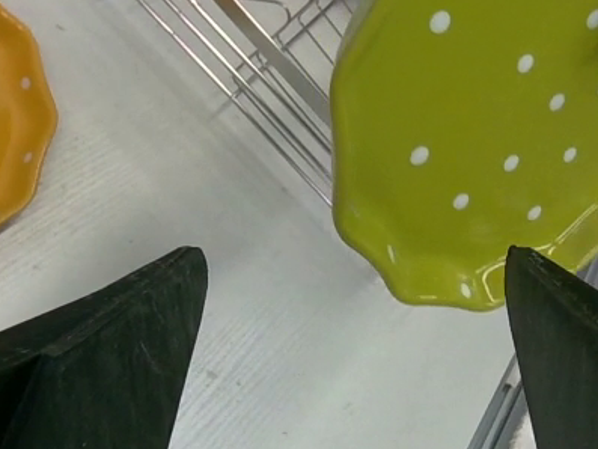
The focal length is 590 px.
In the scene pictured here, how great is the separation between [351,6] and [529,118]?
1.224 feet

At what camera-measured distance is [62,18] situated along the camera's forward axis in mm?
389

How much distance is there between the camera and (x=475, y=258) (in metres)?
0.241

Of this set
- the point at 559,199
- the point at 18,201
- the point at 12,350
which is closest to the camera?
the point at 12,350

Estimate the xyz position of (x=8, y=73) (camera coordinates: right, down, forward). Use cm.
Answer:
(-16.3, -8.6, 35.0)

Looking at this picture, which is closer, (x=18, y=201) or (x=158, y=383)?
(x=158, y=383)

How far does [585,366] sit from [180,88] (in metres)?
0.378

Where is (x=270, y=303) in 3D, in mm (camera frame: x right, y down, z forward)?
(-19, 55, 422)

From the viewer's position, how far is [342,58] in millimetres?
163

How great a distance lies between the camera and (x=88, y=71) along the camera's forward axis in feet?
1.279

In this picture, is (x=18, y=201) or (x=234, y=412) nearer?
(x=18, y=201)

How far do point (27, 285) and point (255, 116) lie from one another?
0.645 feet

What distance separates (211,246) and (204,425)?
113 millimetres

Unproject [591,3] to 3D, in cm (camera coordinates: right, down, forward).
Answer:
(10.1, -7.6, 18.8)

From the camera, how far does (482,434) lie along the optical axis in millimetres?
503

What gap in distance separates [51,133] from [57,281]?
0.083m

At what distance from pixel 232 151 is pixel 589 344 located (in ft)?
1.204

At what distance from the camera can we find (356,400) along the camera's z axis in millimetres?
441

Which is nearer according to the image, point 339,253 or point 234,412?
point 234,412

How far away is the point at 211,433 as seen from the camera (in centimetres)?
37.8

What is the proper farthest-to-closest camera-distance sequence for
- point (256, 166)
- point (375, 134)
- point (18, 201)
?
point (256, 166) → point (18, 201) → point (375, 134)

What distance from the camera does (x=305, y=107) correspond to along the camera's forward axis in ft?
1.579

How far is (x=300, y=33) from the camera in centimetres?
49.8
